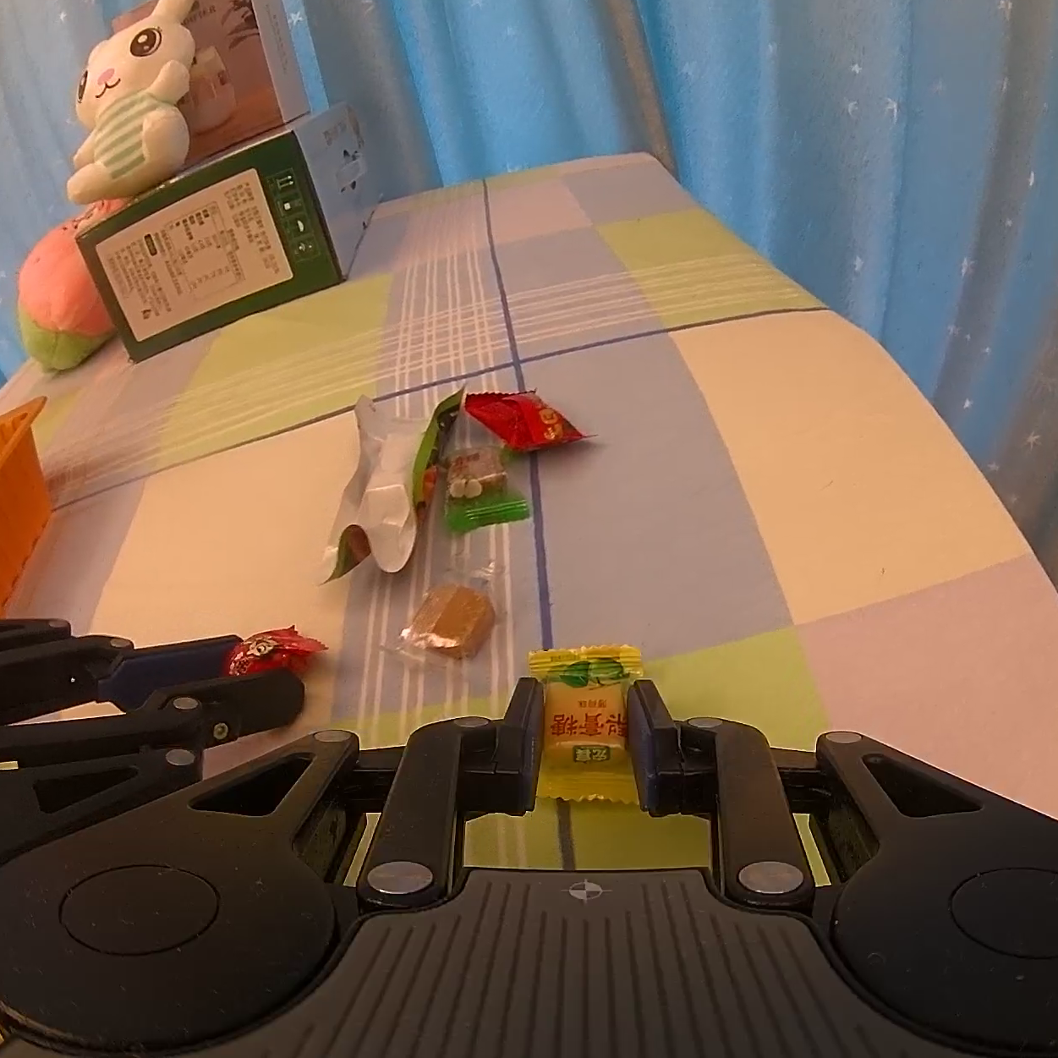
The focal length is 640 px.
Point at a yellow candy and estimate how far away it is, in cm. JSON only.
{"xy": [587, 725], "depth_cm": 13.7}
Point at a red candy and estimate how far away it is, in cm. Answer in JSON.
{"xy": [276, 650], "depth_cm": 18.7}
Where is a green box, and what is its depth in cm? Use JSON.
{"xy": [215, 255], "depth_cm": 37.9}
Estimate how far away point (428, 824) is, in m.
0.07
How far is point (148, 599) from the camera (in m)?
0.24
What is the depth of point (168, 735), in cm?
12.4
